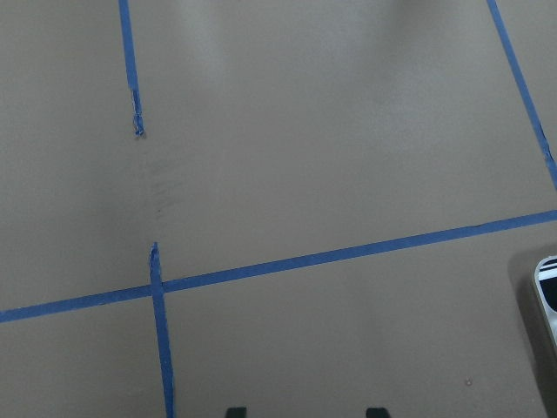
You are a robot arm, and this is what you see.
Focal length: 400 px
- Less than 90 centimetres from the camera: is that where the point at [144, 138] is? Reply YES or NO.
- YES.
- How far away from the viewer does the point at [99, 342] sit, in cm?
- Approximately 35.2 centimetres.
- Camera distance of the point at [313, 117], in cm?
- Approximately 40.9 centimetres.
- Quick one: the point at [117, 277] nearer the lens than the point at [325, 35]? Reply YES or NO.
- YES.
